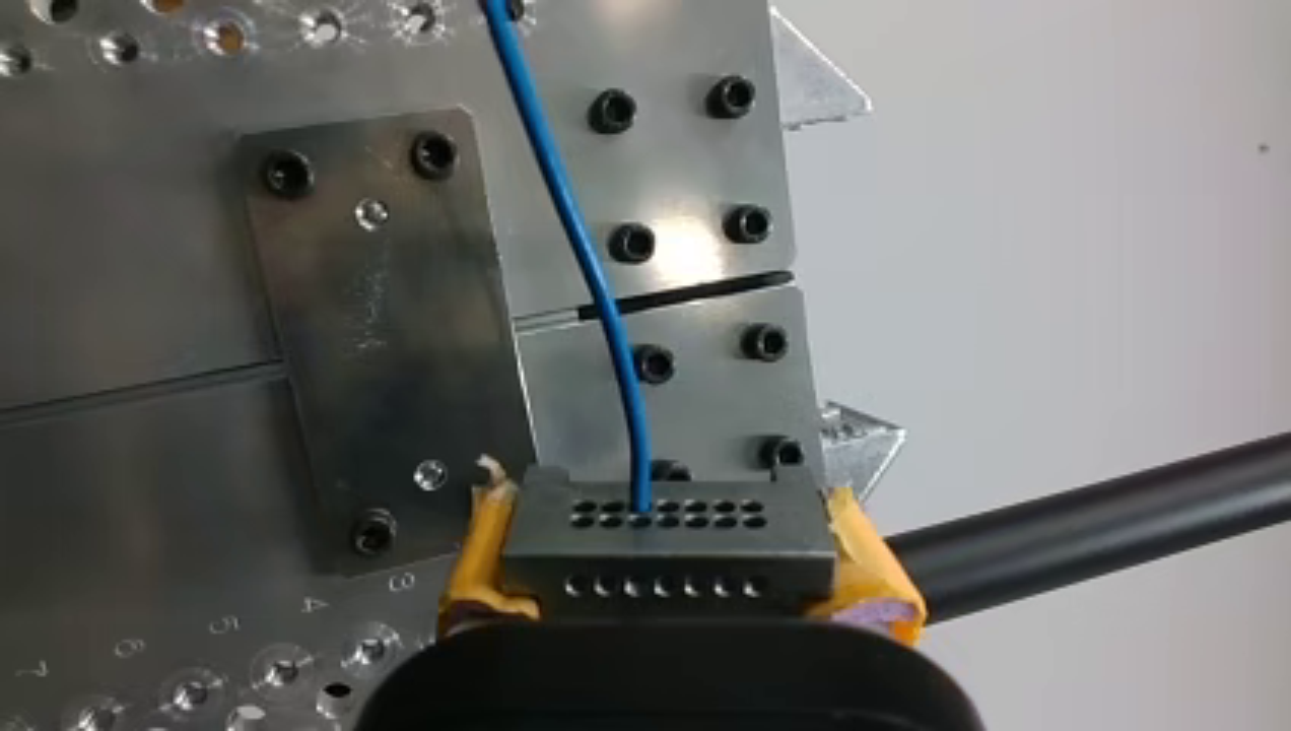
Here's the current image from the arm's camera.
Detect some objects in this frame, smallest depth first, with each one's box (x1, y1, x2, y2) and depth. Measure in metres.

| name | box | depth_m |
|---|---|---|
| dark metal plate | [0, 0, 795, 408] | 0.192 |
| black hex bolt | [262, 149, 317, 201] | 0.193 |
| black hex bolt | [411, 131, 460, 180] | 0.199 |
| dark metal plate | [237, 110, 533, 573] | 0.201 |
| black hex bolt | [350, 509, 396, 557] | 0.210 |
| black hex bolt | [588, 88, 636, 134] | 0.213 |
| black hex bolt | [609, 222, 655, 265] | 0.219 |
| black hex bolt | [706, 76, 755, 119] | 0.220 |
| black hex bolt | [633, 344, 676, 387] | 0.224 |
| black hex bolt | [725, 204, 773, 244] | 0.226 |
| black hex bolt | [652, 460, 694, 481] | 0.227 |
| black hex bolt | [740, 323, 789, 362] | 0.231 |
| dark metal plate | [521, 286, 822, 481] | 0.231 |
| black hex bolt | [758, 436, 807, 469] | 0.234 |
| silver metal bracket | [770, 6, 874, 131] | 0.240 |
| silver metal bracket | [822, 402, 907, 503] | 0.258 |
| black rod | [889, 433, 1291, 621] | 0.294 |

